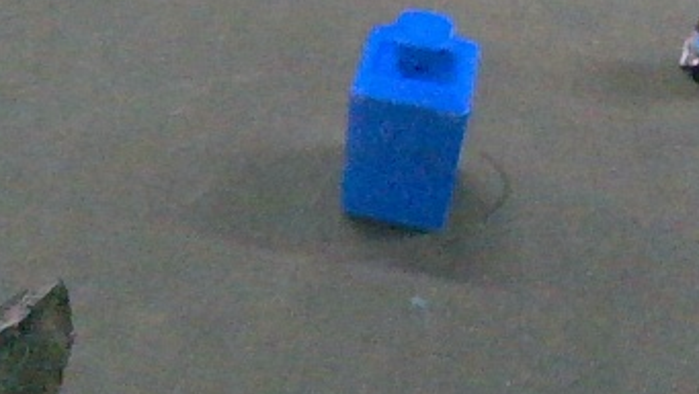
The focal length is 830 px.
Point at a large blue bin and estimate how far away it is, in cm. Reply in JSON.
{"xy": [415, 81], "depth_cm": 32.2}
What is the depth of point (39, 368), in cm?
9.3
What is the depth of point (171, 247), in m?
0.347
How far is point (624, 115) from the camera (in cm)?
42.6
